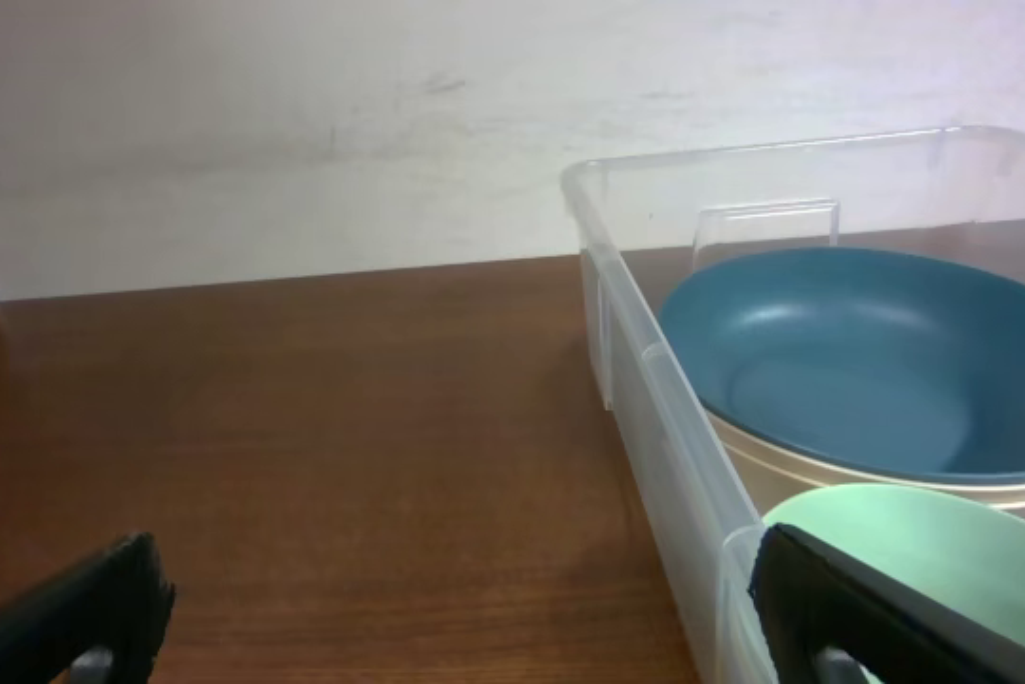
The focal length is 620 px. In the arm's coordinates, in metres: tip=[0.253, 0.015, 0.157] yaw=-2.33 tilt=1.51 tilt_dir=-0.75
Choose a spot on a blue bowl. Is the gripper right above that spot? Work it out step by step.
Blue bowl: pixel (879, 358)
Going straight down, the gripper lands: below the image
Error right in the image ≈ 0.233 m
Error up in the image ≈ 0.245 m
Image right, in the arm's axes = (cos(yaw), sin(yaw)) = (cos(-2.33), sin(-2.33)) = (-0.688, -0.725)
Image up, in the arm's axes = (-sin(yaw), cos(yaw)) = (0.725, -0.688)
Move = error right · image right + error up · image up = 0.233 · (-0.688, -0.725) + 0.245 · (0.725, -0.688) = (0.017, -0.337) m
Target = tip + move = (0.253, 0.015) + (0.017, -0.337) = (0.270, -0.322) m
Length of the move = √(0.017² + (-0.337)²) = 0.337 m
Lined up (within 0.02 m)? 0.337 ≥ 0.02, so no
